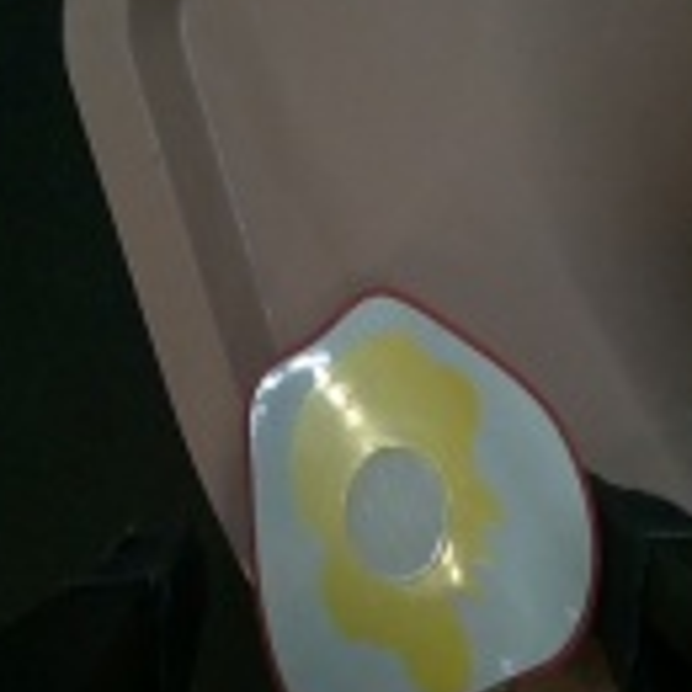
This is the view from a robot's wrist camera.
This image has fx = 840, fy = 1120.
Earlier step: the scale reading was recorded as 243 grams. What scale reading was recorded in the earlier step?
The recorded scale reading was 243 grams.
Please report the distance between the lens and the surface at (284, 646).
12.4 centimetres.
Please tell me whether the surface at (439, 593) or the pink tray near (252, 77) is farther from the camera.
The pink tray near (252, 77).
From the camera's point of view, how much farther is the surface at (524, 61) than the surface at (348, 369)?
2.2 centimetres.
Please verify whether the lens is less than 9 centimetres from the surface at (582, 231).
No.
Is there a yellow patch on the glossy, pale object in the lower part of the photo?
Yes, there is an irregular yellow patch on the glossy, pale object.
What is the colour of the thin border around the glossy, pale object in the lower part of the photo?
The thin border is dark red.
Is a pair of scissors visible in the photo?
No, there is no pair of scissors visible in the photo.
